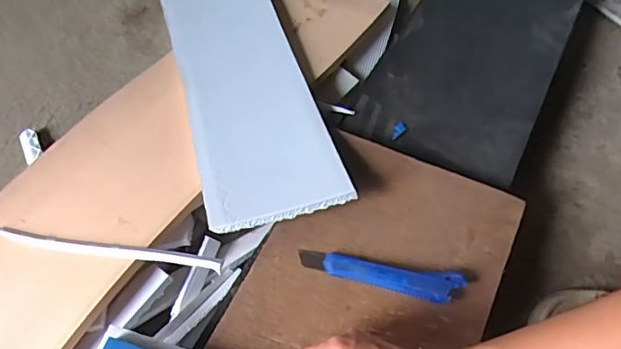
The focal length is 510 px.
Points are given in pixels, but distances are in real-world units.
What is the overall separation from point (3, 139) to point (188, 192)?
33.3 centimetres

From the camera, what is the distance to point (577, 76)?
722 millimetres

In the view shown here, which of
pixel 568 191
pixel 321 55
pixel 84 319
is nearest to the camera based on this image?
pixel 84 319

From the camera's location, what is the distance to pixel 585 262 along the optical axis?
581mm

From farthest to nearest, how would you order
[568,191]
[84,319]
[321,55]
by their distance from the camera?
[321,55]
[568,191]
[84,319]

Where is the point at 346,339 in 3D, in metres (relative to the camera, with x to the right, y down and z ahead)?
(0.028, 0.130, 0.399)

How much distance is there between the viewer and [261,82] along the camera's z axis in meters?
0.65

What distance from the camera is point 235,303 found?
49.1 centimetres

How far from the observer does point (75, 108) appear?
28.42 inches

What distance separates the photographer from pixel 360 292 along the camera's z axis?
494mm

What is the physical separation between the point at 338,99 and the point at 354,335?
35.6 centimetres

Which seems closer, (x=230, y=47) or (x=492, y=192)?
(x=492, y=192)

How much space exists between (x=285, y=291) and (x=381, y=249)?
4.19 inches

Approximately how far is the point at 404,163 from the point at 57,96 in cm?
51.4

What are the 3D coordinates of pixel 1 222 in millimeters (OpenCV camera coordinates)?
(-354, 56, 576)

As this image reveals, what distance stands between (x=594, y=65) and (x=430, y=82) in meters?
0.28

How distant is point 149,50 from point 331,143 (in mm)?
375

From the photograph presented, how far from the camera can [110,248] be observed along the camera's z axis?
51.9 cm

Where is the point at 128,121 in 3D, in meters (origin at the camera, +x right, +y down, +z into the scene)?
(-0.234, -0.068, 0.647)

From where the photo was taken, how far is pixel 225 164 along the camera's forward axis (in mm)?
561

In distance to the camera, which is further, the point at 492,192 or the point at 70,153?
the point at 70,153

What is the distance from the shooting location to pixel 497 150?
0.58 m

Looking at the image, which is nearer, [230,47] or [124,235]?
[124,235]
